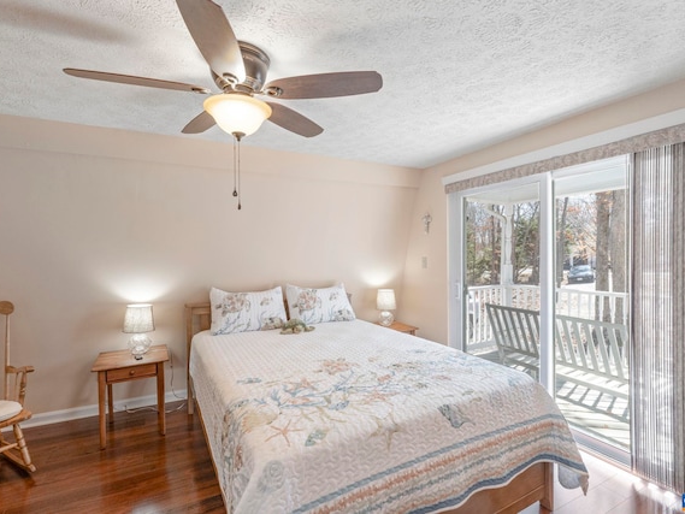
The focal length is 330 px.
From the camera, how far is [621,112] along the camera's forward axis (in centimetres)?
224

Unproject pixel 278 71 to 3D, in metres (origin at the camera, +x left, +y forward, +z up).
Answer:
(0.36, 1.86, 1.04)

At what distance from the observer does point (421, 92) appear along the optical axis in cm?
210

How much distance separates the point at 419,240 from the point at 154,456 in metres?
3.32

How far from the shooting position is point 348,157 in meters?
3.54

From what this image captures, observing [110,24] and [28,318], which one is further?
[28,318]

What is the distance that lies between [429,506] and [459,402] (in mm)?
450

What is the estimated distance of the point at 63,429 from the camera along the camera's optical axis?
2660mm

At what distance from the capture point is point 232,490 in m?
1.30

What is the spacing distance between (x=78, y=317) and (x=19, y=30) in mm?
2198

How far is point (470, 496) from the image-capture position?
1515 mm

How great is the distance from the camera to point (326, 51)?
5.50 ft

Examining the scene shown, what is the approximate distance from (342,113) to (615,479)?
119 inches

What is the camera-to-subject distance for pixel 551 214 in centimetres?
276

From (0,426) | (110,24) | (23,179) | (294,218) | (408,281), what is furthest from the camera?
(408,281)

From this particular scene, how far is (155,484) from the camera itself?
2.03 m

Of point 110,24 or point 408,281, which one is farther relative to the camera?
point 408,281

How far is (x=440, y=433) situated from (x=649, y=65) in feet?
7.35

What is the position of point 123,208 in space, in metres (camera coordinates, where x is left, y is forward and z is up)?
(1.92, 2.89, 0.42)

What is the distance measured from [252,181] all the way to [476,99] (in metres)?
2.11

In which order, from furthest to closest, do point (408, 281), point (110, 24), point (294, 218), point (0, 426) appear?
point (408, 281), point (294, 218), point (0, 426), point (110, 24)

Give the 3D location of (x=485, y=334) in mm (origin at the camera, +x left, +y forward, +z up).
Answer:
(-1476, 3452, -795)
